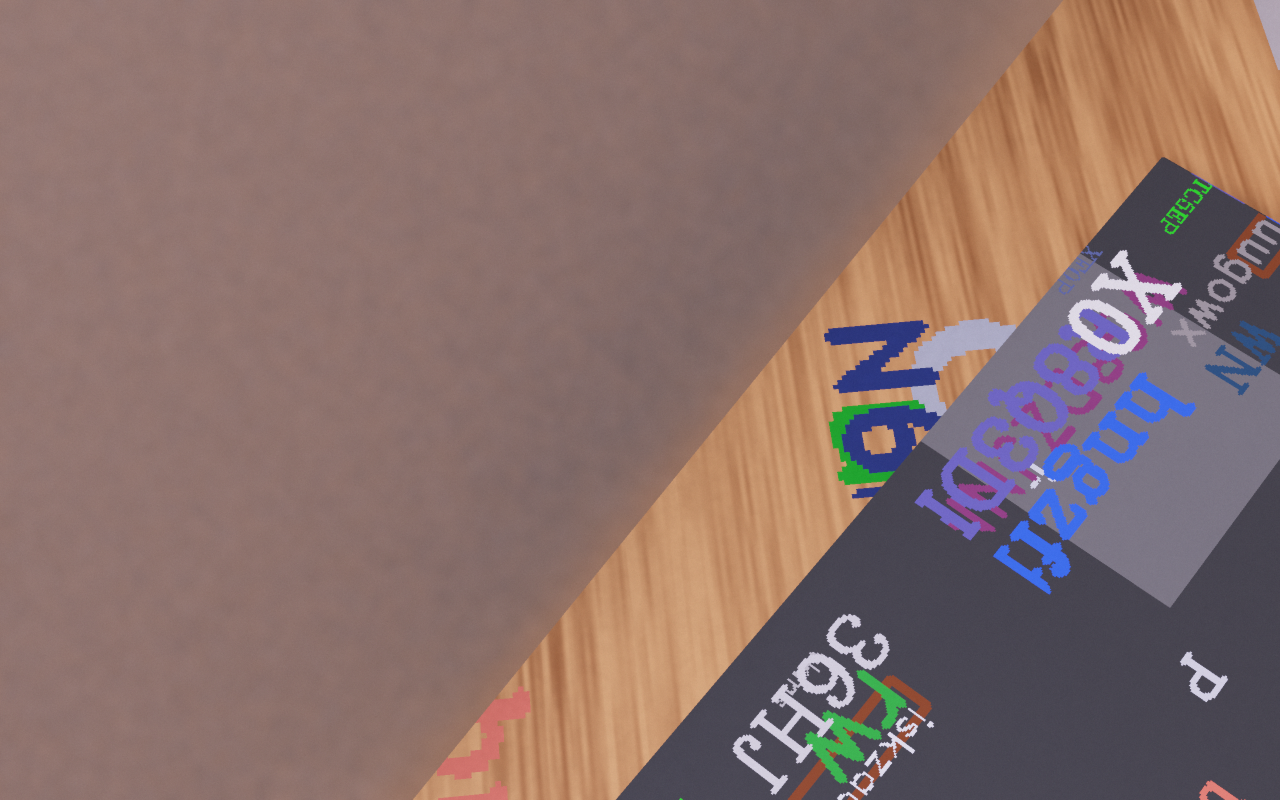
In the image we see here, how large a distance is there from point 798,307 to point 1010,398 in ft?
0.124

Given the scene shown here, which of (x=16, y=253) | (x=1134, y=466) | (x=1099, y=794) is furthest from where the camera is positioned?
(x=1134, y=466)

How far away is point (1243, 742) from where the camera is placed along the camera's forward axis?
231 mm

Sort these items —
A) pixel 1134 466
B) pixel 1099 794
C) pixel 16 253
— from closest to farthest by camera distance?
pixel 16 253 < pixel 1099 794 < pixel 1134 466

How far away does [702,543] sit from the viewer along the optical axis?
0.870 feet

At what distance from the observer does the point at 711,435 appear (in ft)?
0.900

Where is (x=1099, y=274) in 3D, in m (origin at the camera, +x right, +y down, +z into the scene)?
(0.067, -0.018, 0.267)

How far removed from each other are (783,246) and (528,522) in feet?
0.188

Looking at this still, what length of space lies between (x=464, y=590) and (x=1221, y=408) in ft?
0.360

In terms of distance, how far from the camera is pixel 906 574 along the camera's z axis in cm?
24.4

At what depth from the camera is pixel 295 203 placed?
0.471ft

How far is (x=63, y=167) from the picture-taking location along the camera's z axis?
0.118 m

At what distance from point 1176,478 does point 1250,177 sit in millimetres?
71

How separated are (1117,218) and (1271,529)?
2.09 inches

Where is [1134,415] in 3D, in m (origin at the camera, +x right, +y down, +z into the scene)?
(0.069, 0.002, 0.255)

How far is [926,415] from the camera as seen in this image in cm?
27.5

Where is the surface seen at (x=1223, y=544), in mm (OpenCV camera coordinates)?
(78, 19, 245)

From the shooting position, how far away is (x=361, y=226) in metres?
0.154

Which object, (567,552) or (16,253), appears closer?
(16,253)

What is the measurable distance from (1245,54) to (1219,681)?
0.123m

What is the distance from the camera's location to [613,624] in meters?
0.259

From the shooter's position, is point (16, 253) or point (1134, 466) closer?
point (16, 253)
